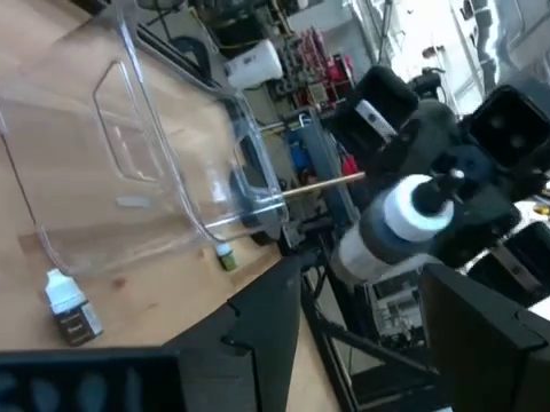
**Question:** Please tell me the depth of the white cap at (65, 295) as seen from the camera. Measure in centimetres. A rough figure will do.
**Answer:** About 20 centimetres.

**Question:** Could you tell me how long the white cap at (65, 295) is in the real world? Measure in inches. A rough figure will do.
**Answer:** About 1 inch, I think.

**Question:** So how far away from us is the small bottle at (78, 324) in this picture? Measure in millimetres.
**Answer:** It's roughly 198 millimetres from the lens.

